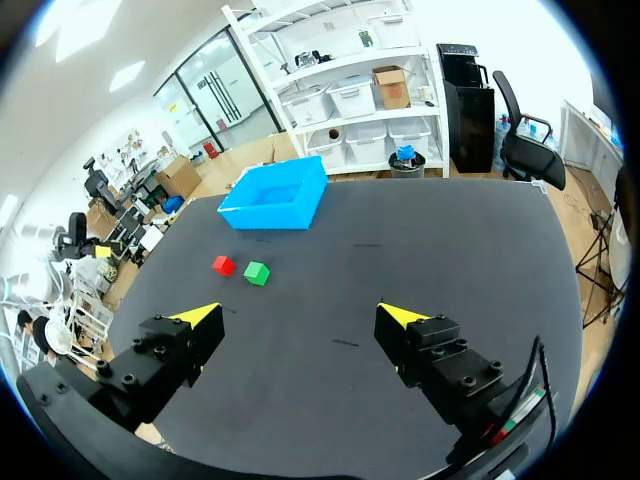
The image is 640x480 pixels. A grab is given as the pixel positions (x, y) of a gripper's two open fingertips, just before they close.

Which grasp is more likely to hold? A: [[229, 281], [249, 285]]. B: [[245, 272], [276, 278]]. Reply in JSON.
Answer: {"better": "B", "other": "finger_hits_object"}

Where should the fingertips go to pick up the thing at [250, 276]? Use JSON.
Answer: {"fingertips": [[248, 293], [268, 260]]}

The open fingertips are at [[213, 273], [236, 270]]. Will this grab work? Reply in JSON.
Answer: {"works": true}

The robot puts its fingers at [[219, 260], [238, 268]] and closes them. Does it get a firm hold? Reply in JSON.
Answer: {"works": true}

